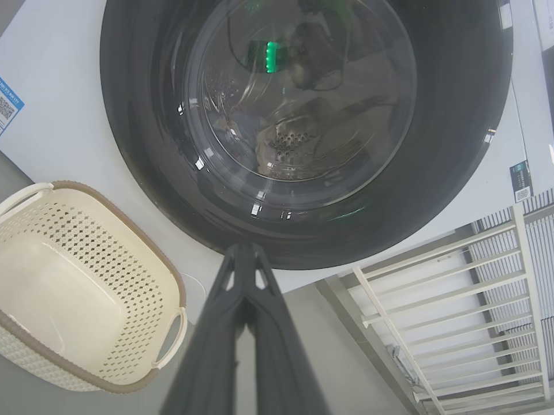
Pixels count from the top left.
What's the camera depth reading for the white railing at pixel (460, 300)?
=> approximately 1.76 metres
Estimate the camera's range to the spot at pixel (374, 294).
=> approximately 1.81 metres
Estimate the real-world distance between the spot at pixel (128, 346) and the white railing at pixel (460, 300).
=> approximately 1.94 metres
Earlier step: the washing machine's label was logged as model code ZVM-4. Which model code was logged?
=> ZVM-4
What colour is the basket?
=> Cream with a brown rim
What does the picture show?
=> A gripper points toward the round dark door of a white front-loading washing machine, with a cream plastic basket on one side and a white slatted rack or railing on the other.
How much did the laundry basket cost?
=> I can't tell its price from the photo.
